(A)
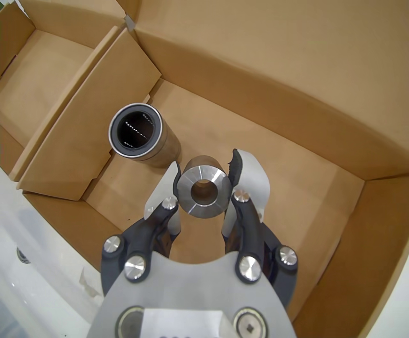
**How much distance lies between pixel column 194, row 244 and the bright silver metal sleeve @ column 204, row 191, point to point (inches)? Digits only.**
3.7

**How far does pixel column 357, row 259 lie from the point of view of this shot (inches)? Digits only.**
4.8

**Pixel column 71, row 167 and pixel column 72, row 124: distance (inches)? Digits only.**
2.0

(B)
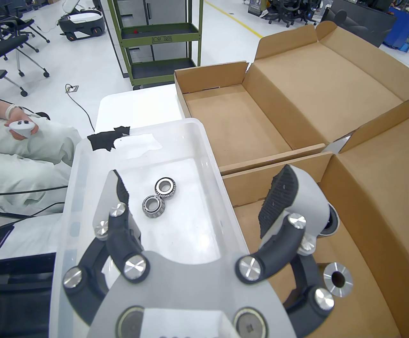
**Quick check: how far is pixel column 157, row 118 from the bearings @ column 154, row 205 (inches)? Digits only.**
9.0

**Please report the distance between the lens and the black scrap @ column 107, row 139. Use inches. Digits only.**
9.4

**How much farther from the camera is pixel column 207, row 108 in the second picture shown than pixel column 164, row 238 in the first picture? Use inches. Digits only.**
12.6

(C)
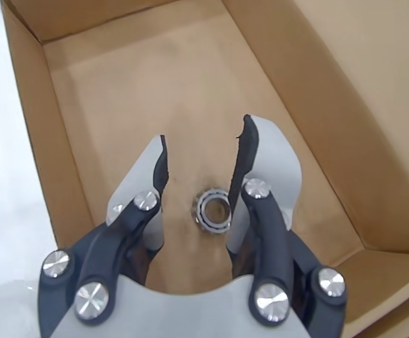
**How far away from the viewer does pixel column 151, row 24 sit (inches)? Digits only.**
8.8

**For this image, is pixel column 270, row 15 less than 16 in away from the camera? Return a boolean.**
True

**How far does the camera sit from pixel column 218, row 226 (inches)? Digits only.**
7.4

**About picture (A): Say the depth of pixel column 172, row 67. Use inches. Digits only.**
6.8

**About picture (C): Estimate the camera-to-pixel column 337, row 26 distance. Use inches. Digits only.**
6.4

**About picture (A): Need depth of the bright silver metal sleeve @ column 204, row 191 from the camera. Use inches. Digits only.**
4.4

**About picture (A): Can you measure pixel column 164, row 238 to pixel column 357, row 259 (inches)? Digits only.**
6.9

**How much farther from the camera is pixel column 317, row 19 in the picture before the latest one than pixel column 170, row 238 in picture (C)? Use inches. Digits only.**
91.8

